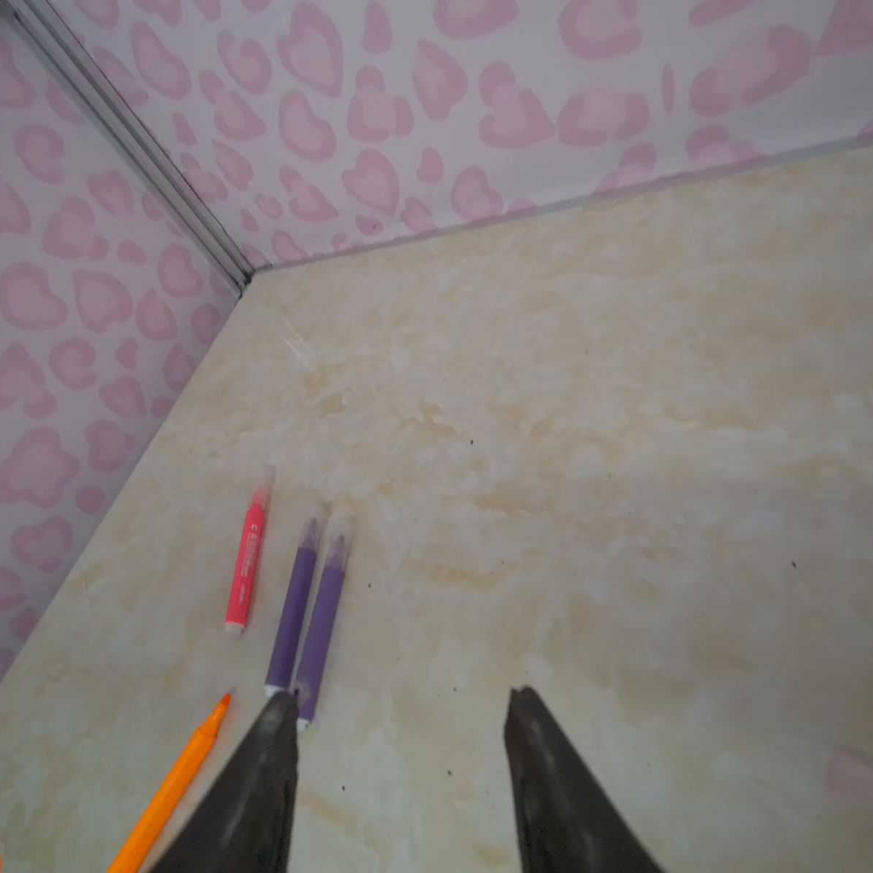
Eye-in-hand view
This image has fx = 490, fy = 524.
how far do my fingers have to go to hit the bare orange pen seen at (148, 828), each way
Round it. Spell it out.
six inches left / ten inches down / four inches forward
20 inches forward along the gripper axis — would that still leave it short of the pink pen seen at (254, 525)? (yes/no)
no
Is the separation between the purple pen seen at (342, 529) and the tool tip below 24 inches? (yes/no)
yes
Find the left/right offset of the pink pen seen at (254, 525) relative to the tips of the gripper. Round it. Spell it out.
five inches left
